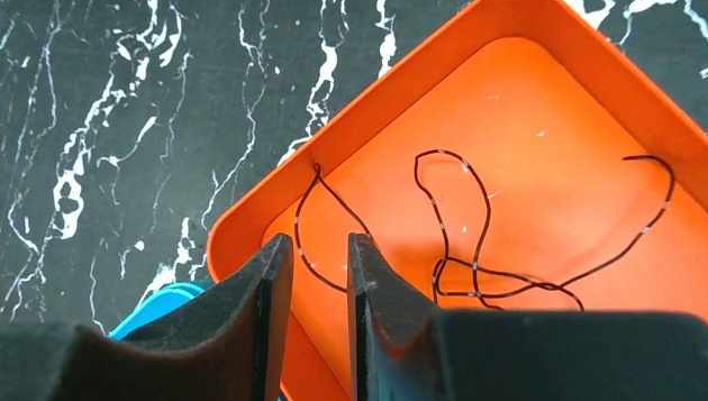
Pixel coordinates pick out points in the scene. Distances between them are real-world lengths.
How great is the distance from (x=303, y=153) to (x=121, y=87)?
16.7 centimetres

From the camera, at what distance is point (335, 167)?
256 millimetres

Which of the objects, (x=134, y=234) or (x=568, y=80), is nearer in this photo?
(x=568, y=80)

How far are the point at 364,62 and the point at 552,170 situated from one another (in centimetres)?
11.2

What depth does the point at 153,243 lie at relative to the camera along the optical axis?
0.288 meters

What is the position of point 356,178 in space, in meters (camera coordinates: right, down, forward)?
(0.001, -0.012, 0.256)

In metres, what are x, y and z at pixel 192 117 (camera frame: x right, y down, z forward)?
(-0.097, -0.050, 0.289)

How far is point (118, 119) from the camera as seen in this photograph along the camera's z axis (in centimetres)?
30.3

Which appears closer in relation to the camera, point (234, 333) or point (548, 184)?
point (234, 333)

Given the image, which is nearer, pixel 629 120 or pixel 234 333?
pixel 234 333

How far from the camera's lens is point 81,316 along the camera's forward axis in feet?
0.973

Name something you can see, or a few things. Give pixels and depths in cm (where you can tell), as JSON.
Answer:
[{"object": "orange tray", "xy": [539, 57], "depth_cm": 23.8}, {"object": "thin black cable", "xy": [472, 236]}]

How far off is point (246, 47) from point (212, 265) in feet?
0.456

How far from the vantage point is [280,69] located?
0.277m

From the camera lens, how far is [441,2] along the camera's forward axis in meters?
0.256

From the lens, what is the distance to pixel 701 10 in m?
0.224

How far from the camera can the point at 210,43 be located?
0.955 feet

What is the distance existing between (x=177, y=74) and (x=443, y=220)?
0.184m
